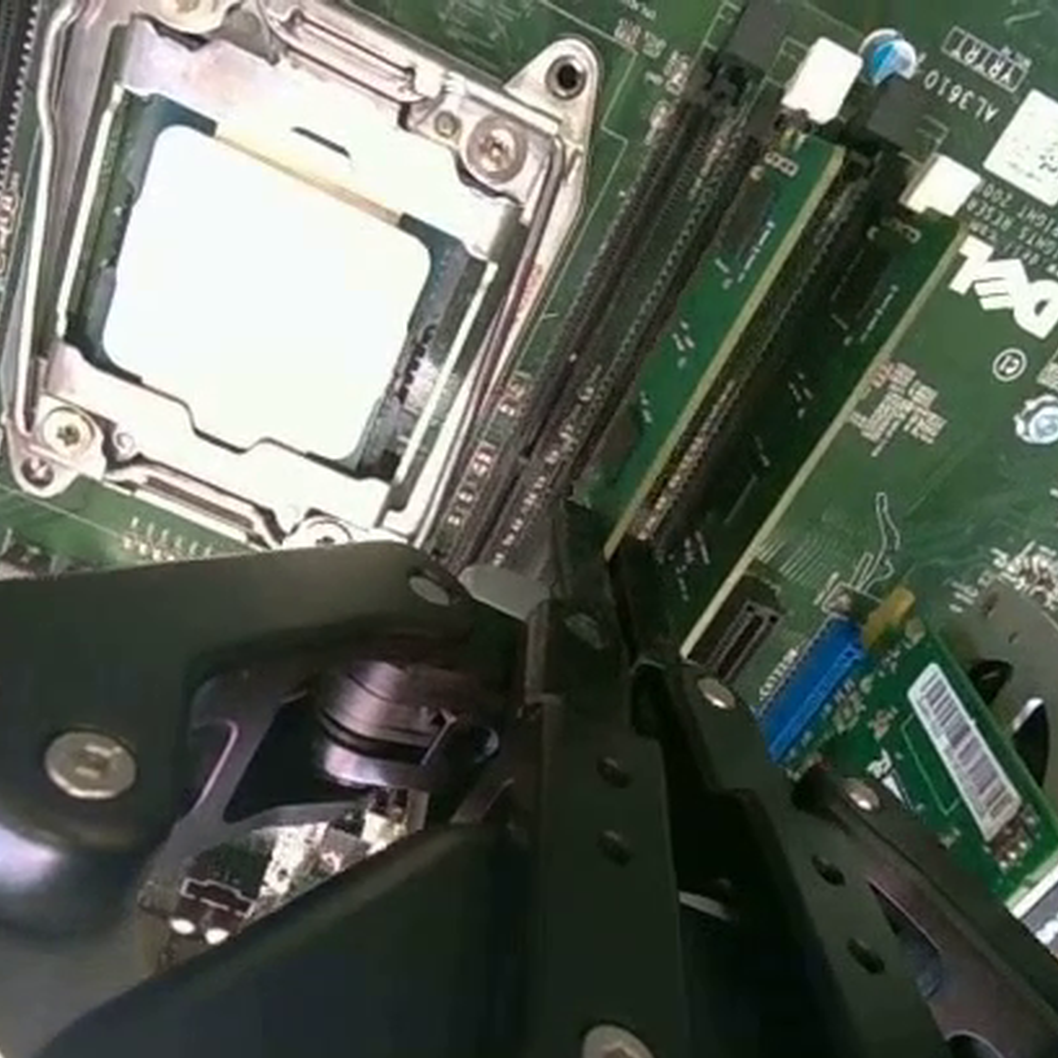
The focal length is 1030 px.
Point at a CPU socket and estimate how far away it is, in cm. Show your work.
Location: (299, 258)
Edge pixels: (30, 236), (530, 309)
Size in pixels = √((530 − 30)² + (309 − 236)²) = 505 px
Real size ≈ 7.7 cm
Distance = focal length × real size ÷ size in pixels = 1030 × 7.7 ÷ 505 = 15.7 cm
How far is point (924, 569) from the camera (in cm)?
18.2
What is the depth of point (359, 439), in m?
0.17
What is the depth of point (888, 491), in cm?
17.5
